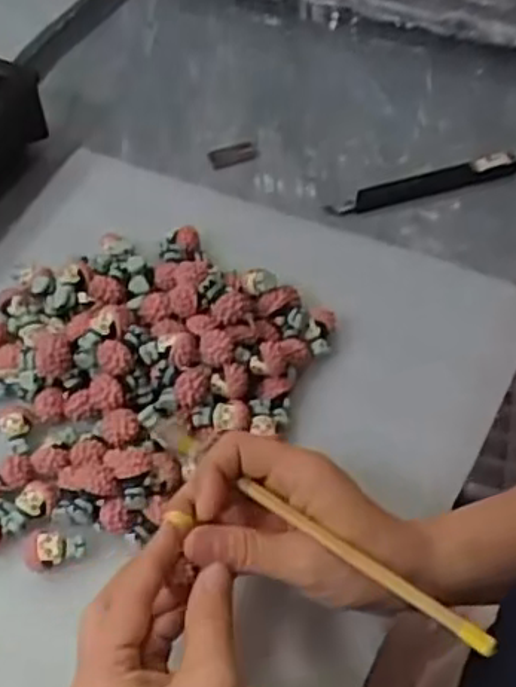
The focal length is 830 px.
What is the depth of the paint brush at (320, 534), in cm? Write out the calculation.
Edge pixels: (155, 424), (491, 654)
Physical size across the view ≈ 17.8 cm
Apparent size = √((491 - 155)² + (654 - 424)²) = 407 px
Depth = focal length · physical size / apparent size = 830 · 17.8 / 407 = 36.3 cm
